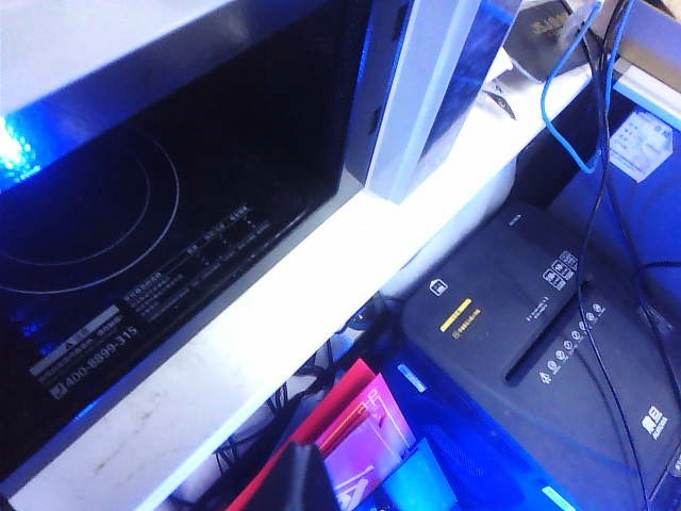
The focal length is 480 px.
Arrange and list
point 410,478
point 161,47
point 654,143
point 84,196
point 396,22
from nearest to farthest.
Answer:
point 161,47 < point 396,22 < point 84,196 < point 654,143 < point 410,478

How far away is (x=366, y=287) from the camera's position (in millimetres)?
416

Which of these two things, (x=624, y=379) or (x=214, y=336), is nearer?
(x=214, y=336)

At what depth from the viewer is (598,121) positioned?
2.047ft

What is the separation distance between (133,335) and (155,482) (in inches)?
3.99

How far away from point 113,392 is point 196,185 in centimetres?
15.9

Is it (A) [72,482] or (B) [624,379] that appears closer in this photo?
(A) [72,482]

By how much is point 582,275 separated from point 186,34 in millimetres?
713

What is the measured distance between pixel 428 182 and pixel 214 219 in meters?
0.212

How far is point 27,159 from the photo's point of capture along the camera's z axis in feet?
0.484

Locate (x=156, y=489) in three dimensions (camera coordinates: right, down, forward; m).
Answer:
(-0.129, 0.156, 0.326)

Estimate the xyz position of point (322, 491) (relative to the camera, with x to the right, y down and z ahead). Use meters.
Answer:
(-0.004, 0.039, 0.080)

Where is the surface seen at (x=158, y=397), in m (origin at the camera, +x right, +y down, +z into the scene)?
(-0.137, 0.101, 0.347)

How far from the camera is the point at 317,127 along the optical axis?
33.9cm

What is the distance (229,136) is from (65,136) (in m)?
0.256

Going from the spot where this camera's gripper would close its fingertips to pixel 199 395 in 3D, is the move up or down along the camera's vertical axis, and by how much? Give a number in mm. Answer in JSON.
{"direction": "down", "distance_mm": 63}

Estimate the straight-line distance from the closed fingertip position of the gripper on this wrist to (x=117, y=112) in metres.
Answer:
0.130

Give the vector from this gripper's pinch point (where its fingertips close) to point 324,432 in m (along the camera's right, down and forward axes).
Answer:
(-0.020, 0.160, 0.450)

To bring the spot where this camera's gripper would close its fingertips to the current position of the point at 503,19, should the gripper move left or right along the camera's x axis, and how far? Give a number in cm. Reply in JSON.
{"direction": "right", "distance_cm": 11.1}

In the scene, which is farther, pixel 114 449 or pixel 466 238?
pixel 466 238

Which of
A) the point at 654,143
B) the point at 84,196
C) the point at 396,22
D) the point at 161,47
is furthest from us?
the point at 654,143

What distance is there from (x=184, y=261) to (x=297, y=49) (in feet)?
0.536

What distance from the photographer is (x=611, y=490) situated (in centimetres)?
60.7

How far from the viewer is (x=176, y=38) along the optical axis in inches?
6.28

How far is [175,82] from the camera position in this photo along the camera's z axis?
174 millimetres

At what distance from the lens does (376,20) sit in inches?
10.53

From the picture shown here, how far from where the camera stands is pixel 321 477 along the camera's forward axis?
84 millimetres
